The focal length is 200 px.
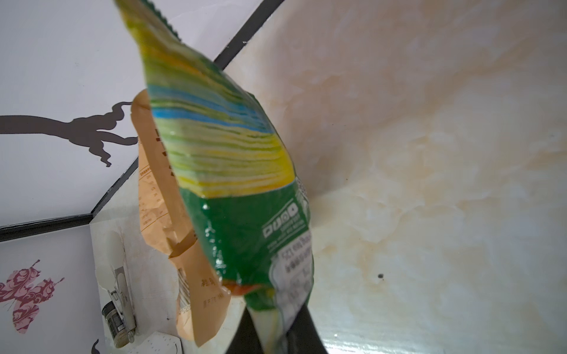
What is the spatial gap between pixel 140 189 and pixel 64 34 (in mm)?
183

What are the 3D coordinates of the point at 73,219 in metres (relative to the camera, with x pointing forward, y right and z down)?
(0.738, -0.752, 0.182)

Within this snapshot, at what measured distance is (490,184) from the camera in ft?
0.381

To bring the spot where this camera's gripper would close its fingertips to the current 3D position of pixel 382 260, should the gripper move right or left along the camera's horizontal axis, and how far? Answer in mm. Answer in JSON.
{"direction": "right", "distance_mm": 83}

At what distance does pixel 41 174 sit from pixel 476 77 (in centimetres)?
71.8

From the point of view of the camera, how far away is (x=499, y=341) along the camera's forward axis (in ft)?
0.382

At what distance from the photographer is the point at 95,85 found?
0.283 meters

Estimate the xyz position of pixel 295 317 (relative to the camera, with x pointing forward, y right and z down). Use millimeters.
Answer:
(64, 6, 46)

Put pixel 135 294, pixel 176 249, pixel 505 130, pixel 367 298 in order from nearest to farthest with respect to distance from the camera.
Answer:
pixel 505 130 → pixel 367 298 → pixel 176 249 → pixel 135 294

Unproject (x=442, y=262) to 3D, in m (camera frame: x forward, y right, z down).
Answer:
(0.131, 0.110, 0.058)

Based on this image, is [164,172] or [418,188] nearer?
[418,188]

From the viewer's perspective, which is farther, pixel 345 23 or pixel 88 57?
pixel 88 57

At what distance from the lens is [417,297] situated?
0.139 meters

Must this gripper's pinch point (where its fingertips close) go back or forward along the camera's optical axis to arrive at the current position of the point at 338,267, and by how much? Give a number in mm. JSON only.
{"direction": "forward", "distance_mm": 79}

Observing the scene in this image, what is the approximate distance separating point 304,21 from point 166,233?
224mm

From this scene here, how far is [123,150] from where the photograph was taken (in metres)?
0.448

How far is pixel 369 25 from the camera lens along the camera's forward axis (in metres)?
0.152

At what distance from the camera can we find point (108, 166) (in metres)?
0.496

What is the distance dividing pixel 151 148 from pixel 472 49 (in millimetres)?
251

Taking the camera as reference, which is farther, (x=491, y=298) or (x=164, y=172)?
(x=164, y=172)

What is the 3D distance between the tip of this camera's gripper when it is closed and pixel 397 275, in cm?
10.8

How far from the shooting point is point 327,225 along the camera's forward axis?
0.177 metres

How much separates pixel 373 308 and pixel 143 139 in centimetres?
24.2

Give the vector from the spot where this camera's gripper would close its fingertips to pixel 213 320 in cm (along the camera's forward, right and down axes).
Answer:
(6.6, -4.9, 6.6)

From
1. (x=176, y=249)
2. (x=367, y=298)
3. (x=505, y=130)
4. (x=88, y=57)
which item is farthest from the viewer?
(x=88, y=57)

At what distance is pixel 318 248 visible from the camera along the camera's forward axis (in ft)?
0.601

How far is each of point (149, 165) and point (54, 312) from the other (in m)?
0.887
